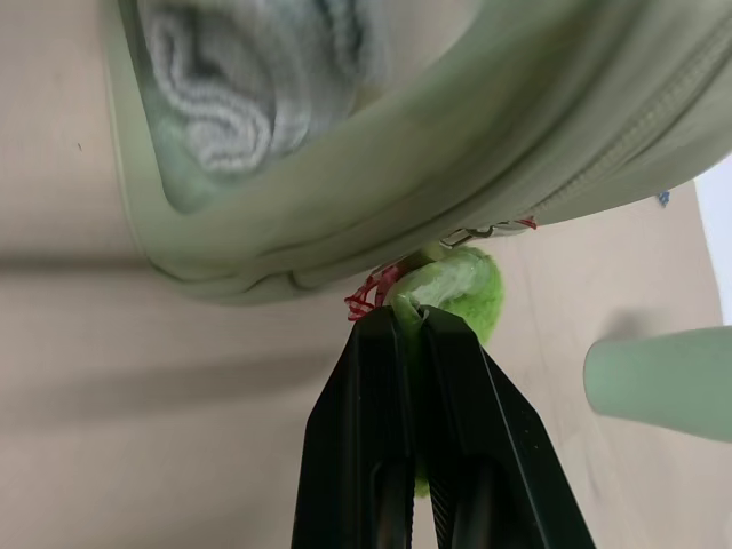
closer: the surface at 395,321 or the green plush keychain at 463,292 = The surface at 395,321.
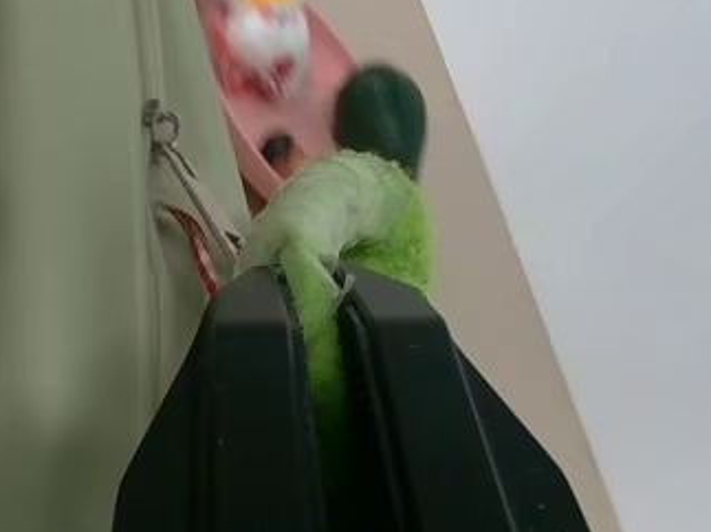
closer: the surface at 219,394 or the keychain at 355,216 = The surface at 219,394.
